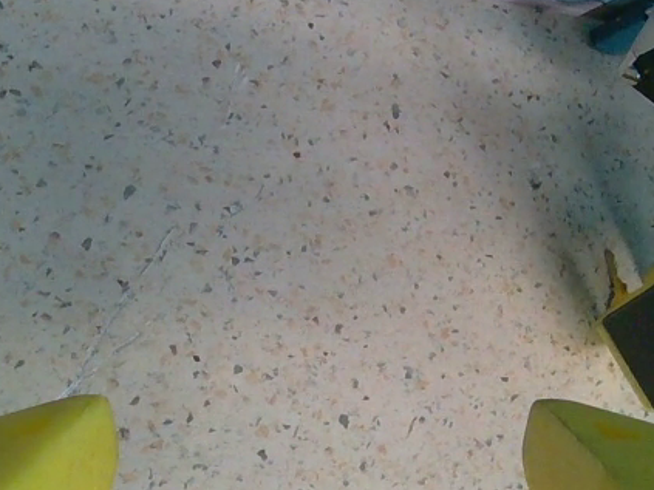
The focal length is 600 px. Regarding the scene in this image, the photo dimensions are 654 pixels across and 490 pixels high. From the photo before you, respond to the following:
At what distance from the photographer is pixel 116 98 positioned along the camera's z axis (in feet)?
0.570

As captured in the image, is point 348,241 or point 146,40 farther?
point 348,241

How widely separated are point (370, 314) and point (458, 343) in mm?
36

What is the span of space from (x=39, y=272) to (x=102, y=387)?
0.036m

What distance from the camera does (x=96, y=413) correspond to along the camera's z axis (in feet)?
0.291

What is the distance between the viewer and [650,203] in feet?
0.839

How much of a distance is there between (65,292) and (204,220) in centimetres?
4.4

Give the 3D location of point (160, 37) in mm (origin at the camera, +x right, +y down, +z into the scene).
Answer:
(-51, -64, 180)

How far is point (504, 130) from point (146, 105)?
0.133 metres

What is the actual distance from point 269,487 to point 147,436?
4.0 centimetres

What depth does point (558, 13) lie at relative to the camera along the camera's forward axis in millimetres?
245

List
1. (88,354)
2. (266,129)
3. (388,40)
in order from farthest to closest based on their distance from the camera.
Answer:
(388,40)
(266,129)
(88,354)

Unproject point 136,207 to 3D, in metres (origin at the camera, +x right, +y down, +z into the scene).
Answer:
(-0.055, -0.011, 0.174)

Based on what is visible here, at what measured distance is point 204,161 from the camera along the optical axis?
7.19 inches

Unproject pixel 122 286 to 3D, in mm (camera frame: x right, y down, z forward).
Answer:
(-58, 12, 171)

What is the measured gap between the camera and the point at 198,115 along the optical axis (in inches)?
7.20

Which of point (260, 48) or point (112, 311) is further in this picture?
point (260, 48)

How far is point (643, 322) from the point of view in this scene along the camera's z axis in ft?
0.623

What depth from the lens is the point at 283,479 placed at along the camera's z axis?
185mm

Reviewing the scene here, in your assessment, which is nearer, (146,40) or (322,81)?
(146,40)

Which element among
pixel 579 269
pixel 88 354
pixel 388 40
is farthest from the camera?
pixel 579 269

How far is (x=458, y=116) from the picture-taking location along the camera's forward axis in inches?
8.69

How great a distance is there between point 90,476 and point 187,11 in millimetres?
144
